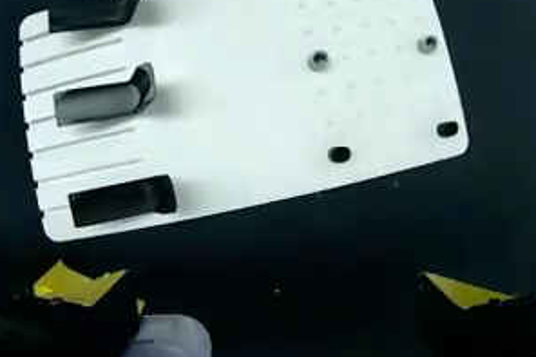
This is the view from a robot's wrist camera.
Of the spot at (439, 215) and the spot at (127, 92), the spot at (439, 215) is lower.
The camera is 24.4 cm above the table.
